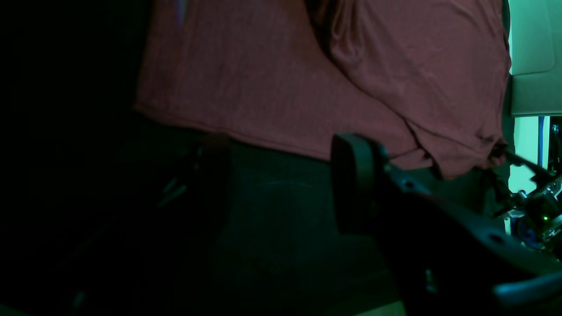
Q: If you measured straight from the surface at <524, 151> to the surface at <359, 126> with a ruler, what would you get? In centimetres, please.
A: About 82 centimetres.
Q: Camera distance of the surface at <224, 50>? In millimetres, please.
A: 151 millimetres or so.
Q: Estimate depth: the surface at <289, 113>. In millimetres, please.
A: 184 millimetres from the camera.
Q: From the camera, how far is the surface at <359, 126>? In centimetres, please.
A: The depth is 24 centimetres.
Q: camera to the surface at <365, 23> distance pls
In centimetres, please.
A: Depth: 24 centimetres.
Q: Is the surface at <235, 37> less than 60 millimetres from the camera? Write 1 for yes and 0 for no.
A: 0
